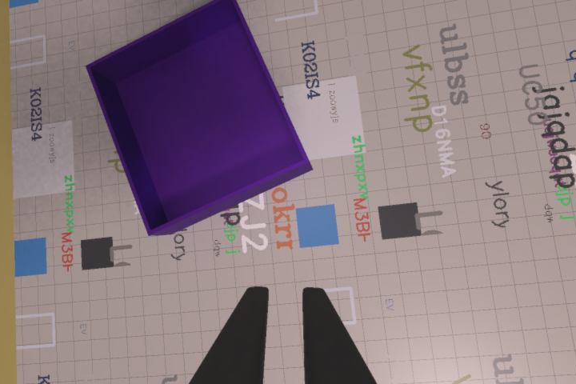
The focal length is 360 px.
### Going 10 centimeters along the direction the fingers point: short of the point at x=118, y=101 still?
yes

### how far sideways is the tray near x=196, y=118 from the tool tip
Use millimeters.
left 80 millimeters

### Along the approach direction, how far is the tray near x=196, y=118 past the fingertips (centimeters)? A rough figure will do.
22 centimeters

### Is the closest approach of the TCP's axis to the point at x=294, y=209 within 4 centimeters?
no

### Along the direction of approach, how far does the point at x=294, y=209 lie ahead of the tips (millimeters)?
170 millimeters

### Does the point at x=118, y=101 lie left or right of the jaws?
left

